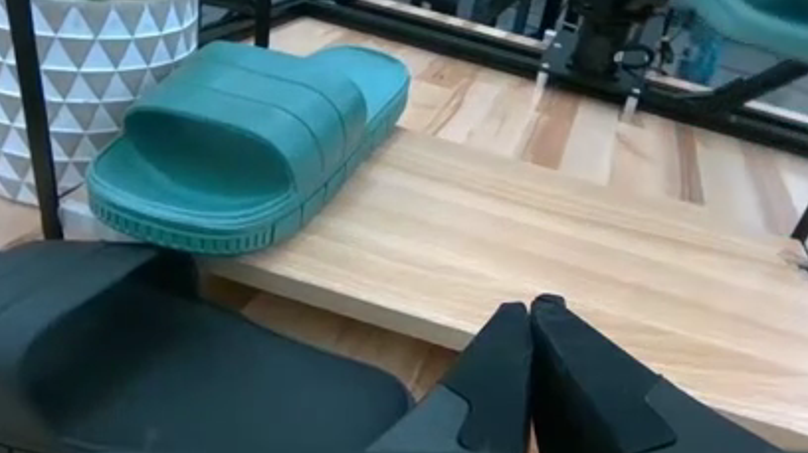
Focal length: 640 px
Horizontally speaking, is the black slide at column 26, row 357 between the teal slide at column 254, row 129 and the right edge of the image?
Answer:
no
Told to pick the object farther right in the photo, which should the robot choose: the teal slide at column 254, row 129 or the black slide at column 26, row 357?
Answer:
the teal slide
